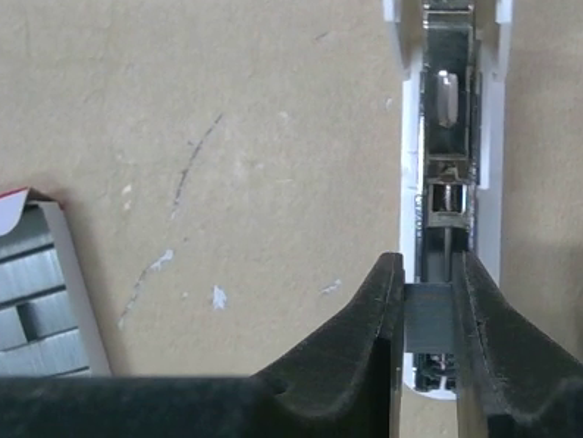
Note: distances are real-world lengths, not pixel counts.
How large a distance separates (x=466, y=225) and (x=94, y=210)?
0.12 meters

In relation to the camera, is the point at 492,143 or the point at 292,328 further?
the point at 292,328

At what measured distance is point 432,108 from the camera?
5.95 inches

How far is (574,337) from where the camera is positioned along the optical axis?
18.1 cm

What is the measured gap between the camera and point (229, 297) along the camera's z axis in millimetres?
211

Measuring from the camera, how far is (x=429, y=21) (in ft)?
0.46

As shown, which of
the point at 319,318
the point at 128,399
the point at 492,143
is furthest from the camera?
the point at 319,318

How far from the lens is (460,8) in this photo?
13.4 cm

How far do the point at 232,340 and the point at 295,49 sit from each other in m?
0.09

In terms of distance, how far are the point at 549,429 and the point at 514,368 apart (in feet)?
0.13

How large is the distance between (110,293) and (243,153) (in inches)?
2.45

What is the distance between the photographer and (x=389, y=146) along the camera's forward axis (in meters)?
0.19

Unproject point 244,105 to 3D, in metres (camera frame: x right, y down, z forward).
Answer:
(-0.014, -0.035, 0.205)

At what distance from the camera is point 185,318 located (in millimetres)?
215

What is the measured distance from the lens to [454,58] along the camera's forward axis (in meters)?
0.14

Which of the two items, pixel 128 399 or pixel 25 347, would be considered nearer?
pixel 128 399

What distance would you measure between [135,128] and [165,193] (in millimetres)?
22

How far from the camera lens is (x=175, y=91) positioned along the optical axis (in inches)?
8.32

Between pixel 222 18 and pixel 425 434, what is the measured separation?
0.471ft

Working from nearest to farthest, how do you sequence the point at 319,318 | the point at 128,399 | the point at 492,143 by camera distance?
1. the point at 128,399
2. the point at 492,143
3. the point at 319,318

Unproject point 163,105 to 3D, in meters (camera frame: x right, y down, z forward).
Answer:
(-0.039, -0.036, 0.213)

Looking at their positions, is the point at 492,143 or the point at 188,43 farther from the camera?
the point at 188,43

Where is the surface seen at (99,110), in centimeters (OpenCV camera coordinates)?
(-5.9, -3.4, 21.9)
